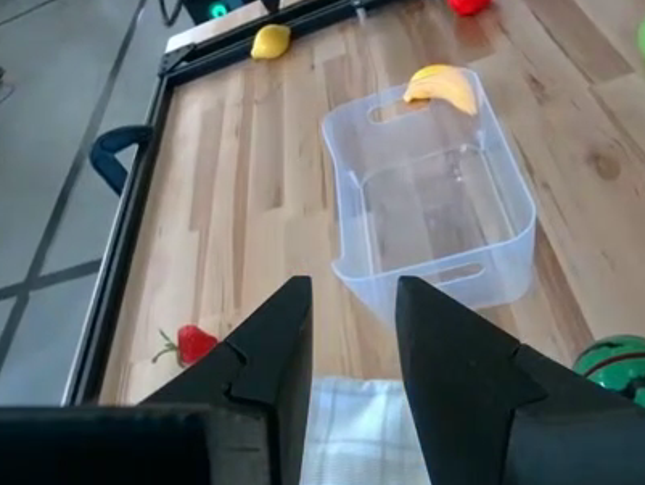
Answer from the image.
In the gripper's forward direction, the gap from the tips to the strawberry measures 29.8 centimeters.
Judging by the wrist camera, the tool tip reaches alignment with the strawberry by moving down.
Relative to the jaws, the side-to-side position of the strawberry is 12.1 centimeters to the left.
